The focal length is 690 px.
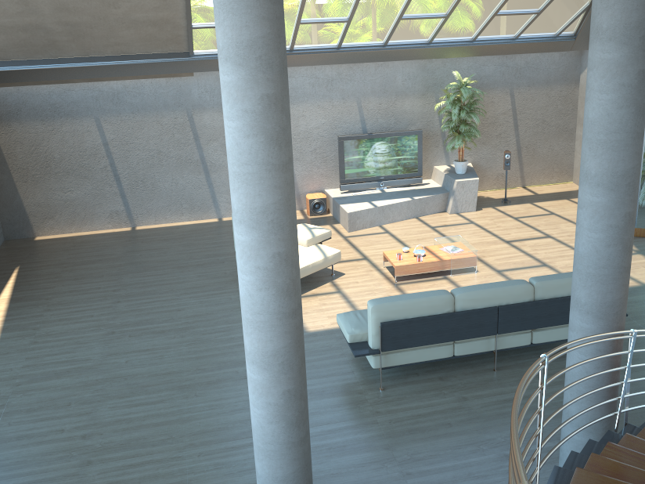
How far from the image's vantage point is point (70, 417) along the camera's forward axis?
687 cm

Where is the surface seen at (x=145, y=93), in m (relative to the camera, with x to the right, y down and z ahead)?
(-2.99, -2.51, 11.80)

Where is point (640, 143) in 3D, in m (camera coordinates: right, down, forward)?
(2.04, -0.63, 4.36)

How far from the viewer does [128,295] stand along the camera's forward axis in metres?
9.61

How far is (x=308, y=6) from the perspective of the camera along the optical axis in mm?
9552

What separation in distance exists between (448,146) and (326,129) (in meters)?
2.24

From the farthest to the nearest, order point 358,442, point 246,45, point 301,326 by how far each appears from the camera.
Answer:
point 358,442
point 301,326
point 246,45

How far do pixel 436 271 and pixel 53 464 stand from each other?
17.8 feet

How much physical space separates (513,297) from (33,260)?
7669 mm

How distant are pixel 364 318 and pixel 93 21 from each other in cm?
550

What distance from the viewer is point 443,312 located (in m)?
6.93

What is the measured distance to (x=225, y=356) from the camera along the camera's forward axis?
785cm

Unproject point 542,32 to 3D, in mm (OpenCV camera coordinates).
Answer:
(3702, -3519, 11434)

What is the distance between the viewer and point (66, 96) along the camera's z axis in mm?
11584

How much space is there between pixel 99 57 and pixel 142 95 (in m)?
1.51

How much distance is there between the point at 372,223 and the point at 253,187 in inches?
315

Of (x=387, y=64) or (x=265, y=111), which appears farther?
(x=387, y=64)

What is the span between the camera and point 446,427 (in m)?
6.37

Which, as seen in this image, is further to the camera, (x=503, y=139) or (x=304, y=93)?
(x=503, y=139)

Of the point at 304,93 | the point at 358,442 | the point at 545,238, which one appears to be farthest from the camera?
the point at 304,93

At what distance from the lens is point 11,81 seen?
10.5 metres

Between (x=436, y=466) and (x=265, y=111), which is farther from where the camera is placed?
(x=436, y=466)

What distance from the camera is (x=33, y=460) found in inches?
247
